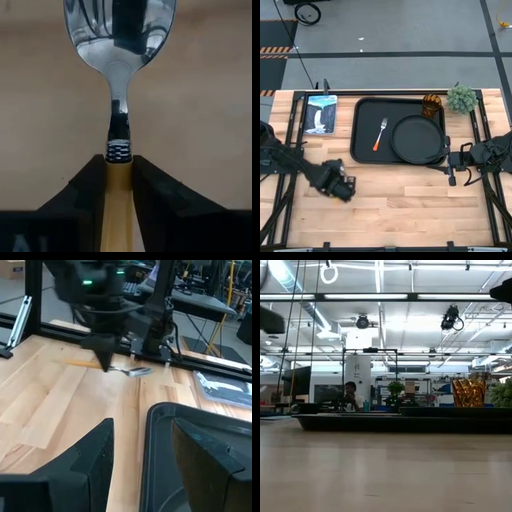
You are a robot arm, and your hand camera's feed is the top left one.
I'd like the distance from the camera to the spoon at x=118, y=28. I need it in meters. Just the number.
0.088

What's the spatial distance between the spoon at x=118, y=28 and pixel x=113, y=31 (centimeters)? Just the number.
0.2

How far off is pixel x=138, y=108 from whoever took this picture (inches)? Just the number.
5.9

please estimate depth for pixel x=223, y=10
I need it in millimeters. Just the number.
144

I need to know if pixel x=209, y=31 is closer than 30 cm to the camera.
Yes.

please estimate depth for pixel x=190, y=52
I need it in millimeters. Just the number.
146

